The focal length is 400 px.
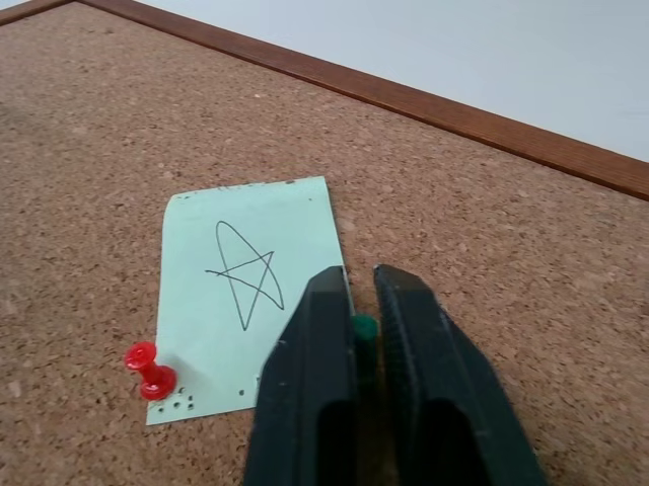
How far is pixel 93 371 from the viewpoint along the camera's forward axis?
95mm

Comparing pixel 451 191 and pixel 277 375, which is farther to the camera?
pixel 451 191

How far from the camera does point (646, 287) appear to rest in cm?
10.4

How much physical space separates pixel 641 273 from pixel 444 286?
0.054 metres

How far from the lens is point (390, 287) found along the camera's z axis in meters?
0.084

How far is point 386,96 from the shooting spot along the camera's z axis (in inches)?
6.62

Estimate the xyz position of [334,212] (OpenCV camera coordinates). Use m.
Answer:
(0.005, -0.009, 0.127)

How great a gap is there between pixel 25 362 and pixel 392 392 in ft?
0.290

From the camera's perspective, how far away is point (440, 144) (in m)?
0.147

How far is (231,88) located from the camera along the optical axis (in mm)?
180

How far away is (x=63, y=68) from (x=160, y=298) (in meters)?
0.162

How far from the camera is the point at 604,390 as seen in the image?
3.46 inches

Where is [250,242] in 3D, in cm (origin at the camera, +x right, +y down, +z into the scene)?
(-2.0, 0.0, 11.8)

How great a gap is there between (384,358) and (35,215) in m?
0.121

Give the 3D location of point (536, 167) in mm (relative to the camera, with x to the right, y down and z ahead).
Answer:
(75, -25, 137)

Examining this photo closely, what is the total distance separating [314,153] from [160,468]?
0.107 meters

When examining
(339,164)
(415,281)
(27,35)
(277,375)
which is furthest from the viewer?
(27,35)

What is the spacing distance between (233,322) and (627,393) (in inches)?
3.62

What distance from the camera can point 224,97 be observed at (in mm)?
175

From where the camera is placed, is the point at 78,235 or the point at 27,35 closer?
the point at 78,235

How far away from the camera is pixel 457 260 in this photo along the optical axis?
4.43 inches

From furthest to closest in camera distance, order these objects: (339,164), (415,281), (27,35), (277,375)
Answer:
(27,35)
(339,164)
(415,281)
(277,375)

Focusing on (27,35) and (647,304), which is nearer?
(647,304)
